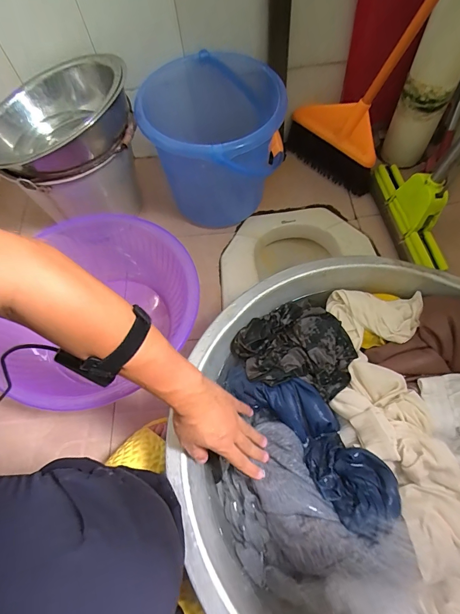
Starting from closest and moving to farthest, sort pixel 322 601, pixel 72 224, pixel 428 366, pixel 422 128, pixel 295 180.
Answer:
pixel 322 601 < pixel 428 366 < pixel 72 224 < pixel 422 128 < pixel 295 180

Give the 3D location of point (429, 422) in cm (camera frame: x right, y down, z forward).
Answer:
(30.7, 17.7, 52.0)

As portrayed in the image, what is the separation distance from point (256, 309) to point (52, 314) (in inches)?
15.35

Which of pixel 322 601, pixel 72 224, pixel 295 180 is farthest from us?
pixel 295 180

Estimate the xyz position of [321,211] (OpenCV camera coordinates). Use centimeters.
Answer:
(24.4, -25.4, 90.5)

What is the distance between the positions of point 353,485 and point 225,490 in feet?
0.634

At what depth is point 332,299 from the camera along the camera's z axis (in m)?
0.645

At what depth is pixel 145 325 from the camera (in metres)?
0.358

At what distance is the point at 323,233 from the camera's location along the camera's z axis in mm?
892

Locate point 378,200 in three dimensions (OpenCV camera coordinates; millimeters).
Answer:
(383, -273, 870)

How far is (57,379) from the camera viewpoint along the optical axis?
0.573 metres

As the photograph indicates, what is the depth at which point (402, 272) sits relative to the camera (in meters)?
0.613

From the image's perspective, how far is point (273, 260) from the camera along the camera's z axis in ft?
3.146

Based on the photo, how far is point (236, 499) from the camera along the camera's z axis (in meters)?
0.513

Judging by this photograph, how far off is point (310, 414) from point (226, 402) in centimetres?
15.5

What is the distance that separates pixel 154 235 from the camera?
733 mm

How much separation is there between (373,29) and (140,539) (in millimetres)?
1022

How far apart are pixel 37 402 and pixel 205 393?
30.9cm

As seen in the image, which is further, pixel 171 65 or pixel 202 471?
pixel 171 65

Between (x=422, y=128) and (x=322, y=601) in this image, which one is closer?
(x=322, y=601)

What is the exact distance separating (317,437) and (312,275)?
0.282 meters

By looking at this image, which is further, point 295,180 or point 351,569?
point 295,180

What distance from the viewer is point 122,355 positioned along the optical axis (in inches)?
13.55
